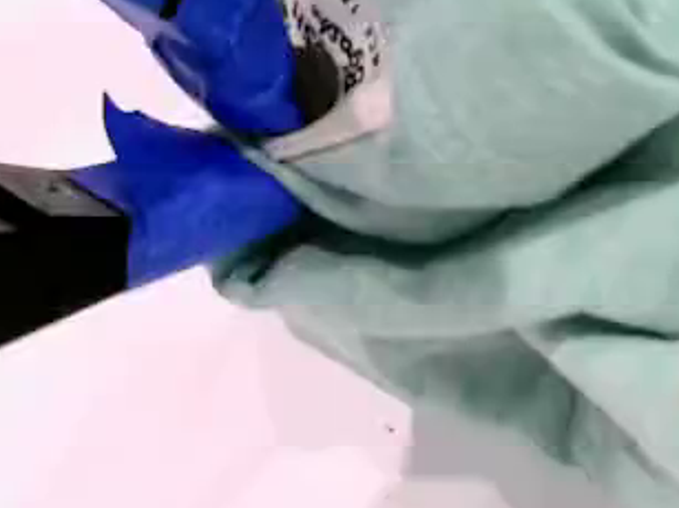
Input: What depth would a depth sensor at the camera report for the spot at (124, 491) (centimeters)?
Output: 19.3
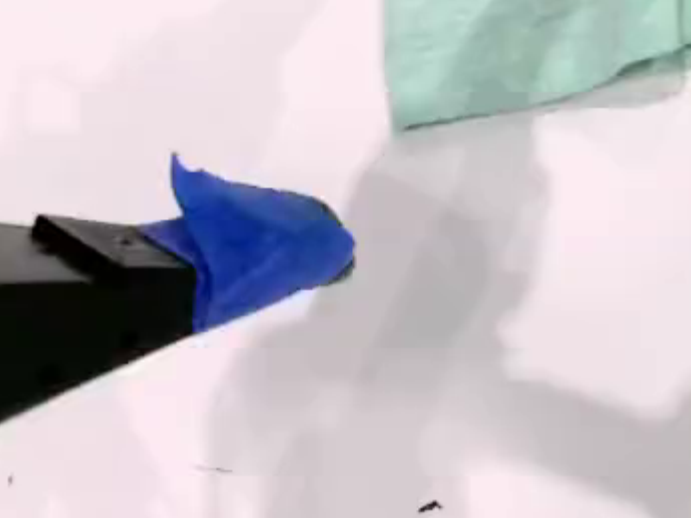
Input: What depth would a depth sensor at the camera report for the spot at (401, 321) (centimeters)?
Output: 15.2
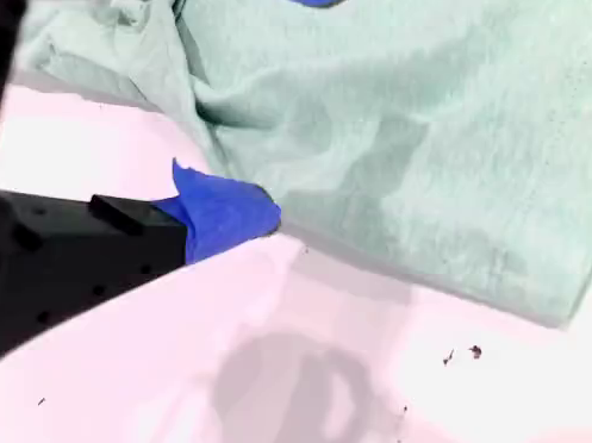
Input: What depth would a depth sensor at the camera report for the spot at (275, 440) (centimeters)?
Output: 14.0
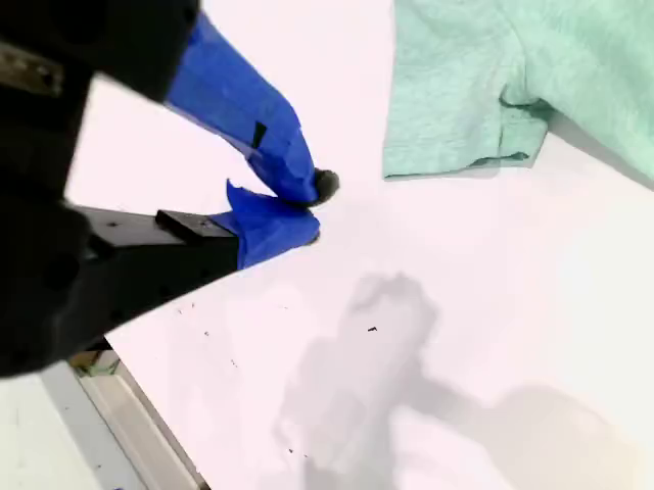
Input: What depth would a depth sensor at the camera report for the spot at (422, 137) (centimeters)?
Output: 17.8
